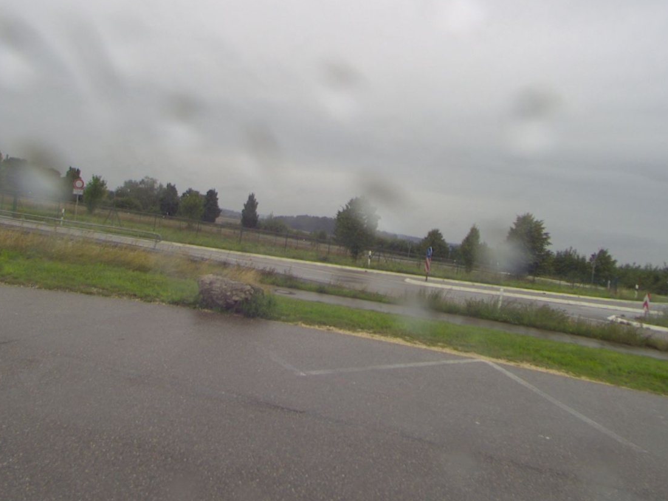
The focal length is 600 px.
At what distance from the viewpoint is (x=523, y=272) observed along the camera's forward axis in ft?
168

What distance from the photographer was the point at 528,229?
2012 inches

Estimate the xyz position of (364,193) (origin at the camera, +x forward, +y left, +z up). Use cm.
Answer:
(4402, -216, 401)

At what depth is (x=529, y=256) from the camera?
50583mm

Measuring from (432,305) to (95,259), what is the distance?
13268 mm

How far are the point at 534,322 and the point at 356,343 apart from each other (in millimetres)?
15060

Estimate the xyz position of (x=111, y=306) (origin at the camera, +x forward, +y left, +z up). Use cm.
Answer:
(792, 302, -73)

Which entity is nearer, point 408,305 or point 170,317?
point 170,317

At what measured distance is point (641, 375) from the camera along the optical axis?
8.63m

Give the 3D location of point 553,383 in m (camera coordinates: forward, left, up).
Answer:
(7.31, -2.53, -1.48)

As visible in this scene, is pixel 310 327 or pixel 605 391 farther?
pixel 310 327

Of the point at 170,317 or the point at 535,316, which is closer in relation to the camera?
the point at 170,317

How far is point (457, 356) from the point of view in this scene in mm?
8070

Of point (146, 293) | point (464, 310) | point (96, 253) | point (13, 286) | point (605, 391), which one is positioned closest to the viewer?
point (605, 391)

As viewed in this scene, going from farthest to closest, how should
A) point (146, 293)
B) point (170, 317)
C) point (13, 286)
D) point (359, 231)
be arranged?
point (359, 231) > point (146, 293) > point (13, 286) > point (170, 317)

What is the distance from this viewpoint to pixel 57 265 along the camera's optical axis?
10490 mm

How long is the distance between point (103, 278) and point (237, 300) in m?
2.84

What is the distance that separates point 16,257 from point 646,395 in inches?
401

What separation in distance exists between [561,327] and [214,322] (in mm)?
16385

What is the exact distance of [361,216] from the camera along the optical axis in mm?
43665

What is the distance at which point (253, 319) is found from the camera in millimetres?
8579

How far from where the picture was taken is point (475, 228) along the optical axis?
215ft

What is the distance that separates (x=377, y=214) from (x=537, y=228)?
50.7ft
